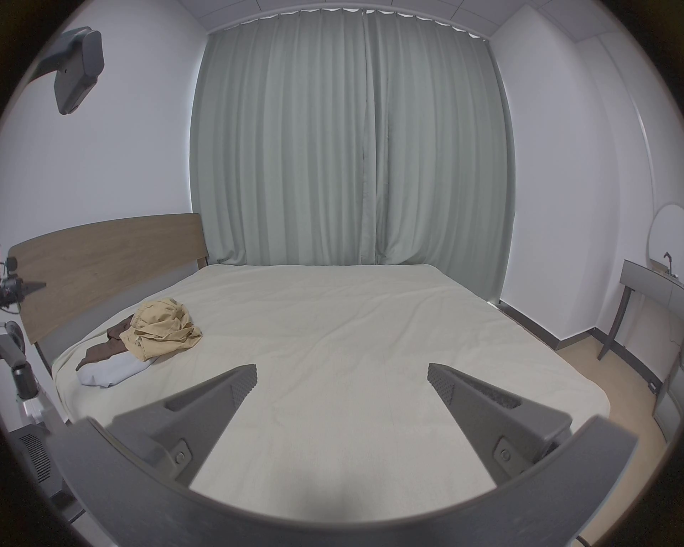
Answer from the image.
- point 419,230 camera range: 134 centimetres
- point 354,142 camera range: 120 centimetres
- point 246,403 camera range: 33 centimetres
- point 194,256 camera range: 128 centimetres
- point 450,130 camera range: 108 centimetres
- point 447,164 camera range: 118 centimetres
